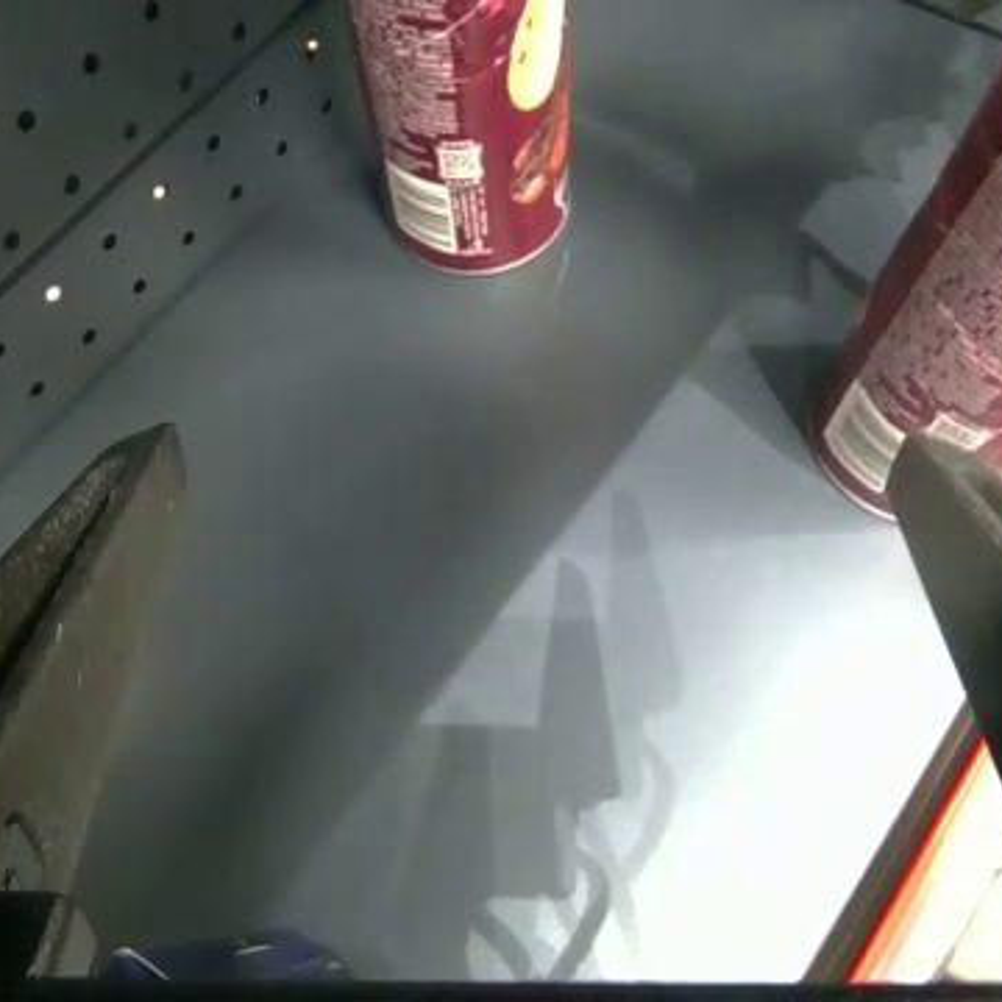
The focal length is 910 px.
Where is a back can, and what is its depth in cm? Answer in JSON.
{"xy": [466, 126], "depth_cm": 25.7}
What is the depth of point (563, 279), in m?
0.318
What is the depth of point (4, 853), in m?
0.076
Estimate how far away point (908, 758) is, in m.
0.253
